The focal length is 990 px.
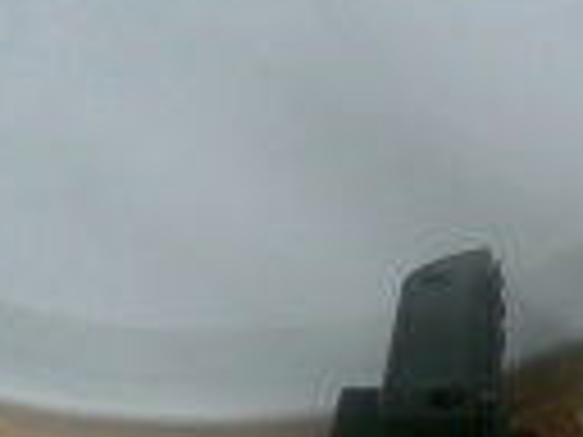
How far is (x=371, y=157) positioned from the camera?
0.134 m

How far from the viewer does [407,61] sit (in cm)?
14.2

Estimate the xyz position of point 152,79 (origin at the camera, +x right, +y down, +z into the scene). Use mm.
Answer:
(-19, -19, 147)

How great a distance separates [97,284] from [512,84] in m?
0.061

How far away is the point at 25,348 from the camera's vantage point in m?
0.125

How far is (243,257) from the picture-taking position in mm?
129

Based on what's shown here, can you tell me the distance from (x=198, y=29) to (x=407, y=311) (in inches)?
2.99

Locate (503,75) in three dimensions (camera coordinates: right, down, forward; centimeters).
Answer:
(3.0, -2.0, 13.8)

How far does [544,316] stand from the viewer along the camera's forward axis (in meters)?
0.114

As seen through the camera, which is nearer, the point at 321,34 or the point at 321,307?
the point at 321,307

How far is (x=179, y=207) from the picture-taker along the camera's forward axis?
0.135m

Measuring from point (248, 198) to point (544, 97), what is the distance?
43 millimetres

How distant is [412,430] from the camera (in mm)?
74

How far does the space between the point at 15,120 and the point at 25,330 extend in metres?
0.034

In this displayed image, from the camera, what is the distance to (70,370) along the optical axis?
0.122 m

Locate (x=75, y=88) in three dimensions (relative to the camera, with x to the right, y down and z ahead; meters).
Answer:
(-0.029, -0.018, 0.148)

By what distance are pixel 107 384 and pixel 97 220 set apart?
0.080ft

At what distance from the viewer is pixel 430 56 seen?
0.142 metres
